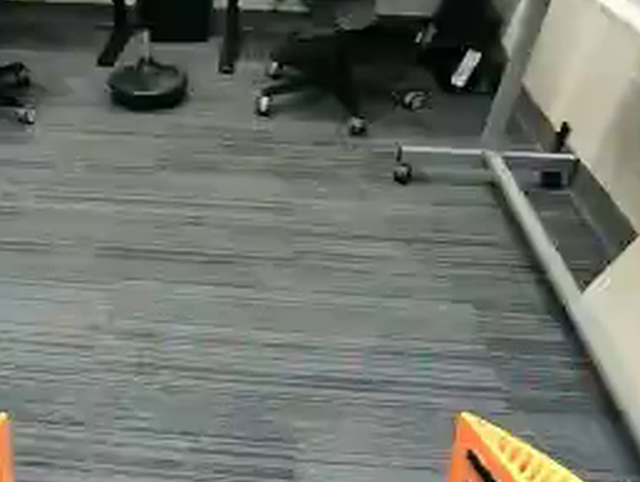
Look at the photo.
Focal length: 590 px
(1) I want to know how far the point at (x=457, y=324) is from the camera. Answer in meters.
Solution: Depth: 1.51 m.
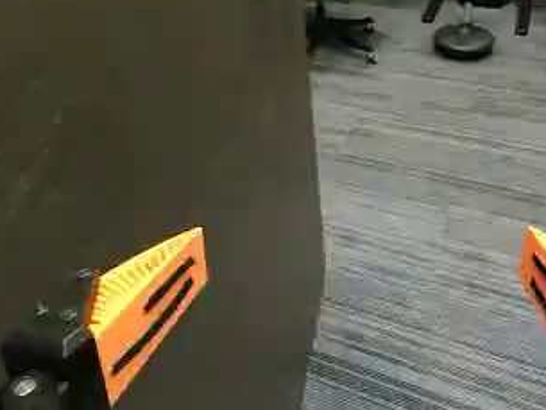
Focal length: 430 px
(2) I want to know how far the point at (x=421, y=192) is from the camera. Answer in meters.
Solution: Depth: 1.41 m.
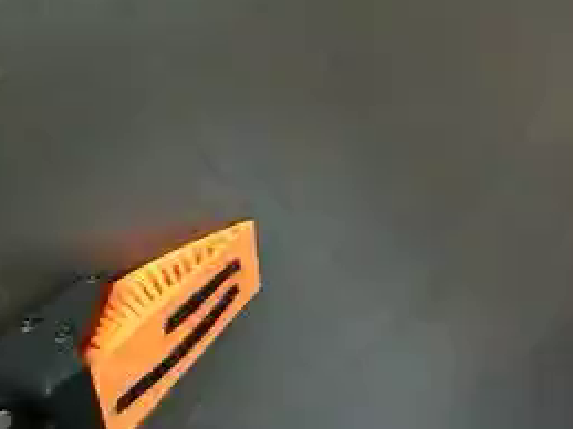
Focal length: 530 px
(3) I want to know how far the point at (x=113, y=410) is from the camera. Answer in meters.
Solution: Depth: 0.14 m.
